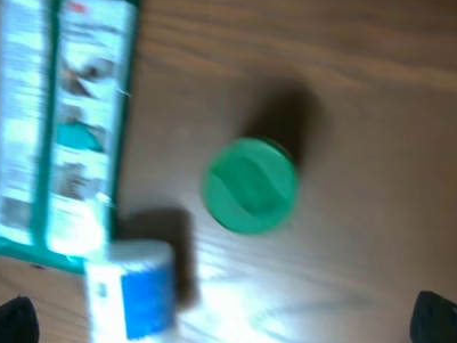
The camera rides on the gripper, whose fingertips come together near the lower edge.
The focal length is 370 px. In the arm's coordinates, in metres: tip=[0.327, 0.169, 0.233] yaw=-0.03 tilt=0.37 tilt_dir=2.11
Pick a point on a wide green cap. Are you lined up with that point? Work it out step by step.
Wide green cap: pixel (250, 181)
Going straight down, the gripper lands at: (268, 217)
Error right in the image ~ -0.013 m
Error up in the image ~ 0.025 m
Image right, in the arm's axes = (cos(yaw), sin(yaw)) = (cos(-0.03), sin(-0.03)) = (1.000, -0.030)
Image up, in the arm's axes = (-sin(yaw), cos(yaw)) = (0.030, 1.000)
Move = error right * image right + error up * image up = -0.013 * (1.000, -0.030) + 0.025 * (0.030, 1.000) = (-0.012, 0.025) m
New position = tip + move = (0.327, 0.169) + (-0.012, 0.025) = (0.315, 0.194) m
Length of the move = sqrt((-0.012)**2 + 0.025**2) = 0.028 m
Lined up (within 0.02 m)? 0.028 >= 0.02, so no
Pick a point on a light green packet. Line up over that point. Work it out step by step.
Light green packet: pixel (65, 29)
Going straight down, the gripper lands at: (268, 217)
Error right in the image ~ -0.188 m
Error up in the image ~ 0.153 m
Image right, in the arm's axes = (cos(yaw), sin(yaw)) = (cos(-0.03), sin(-0.03)) = (1.000, -0.030)
Image up, in the arm's axes = (-sin(yaw), cos(yaw)) = (0.030, 1.000)
Move = error right * image right + error up * image up = -0.188 * (1.000, -0.030) + 0.153 * (0.030, 1.000) = (-0.183, 0.159) m
New position = tip + move = (0.327, 0.169) + (-0.183, 0.159) = (0.144, 0.328) m
Length of the move = sqrt((-0.183)**2 + 0.159**2) = 0.242 m
Lined up before moving (within 0.02 m)? 0.242 >= 0.02, so no
